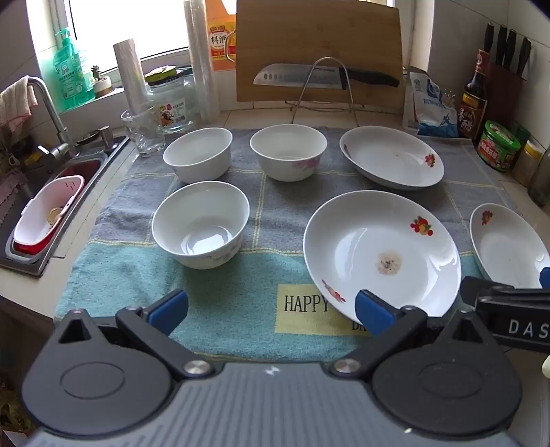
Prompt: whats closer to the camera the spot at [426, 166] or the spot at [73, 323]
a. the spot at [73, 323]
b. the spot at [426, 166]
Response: a

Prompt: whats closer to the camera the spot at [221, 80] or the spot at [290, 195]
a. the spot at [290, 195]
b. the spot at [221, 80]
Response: a

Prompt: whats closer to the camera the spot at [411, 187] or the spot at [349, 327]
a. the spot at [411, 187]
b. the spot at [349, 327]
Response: b

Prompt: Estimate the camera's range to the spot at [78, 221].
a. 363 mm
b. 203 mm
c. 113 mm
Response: a

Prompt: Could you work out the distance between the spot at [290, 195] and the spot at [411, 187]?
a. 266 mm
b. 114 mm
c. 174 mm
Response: c

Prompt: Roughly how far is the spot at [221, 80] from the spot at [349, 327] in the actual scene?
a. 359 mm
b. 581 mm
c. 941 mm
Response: b

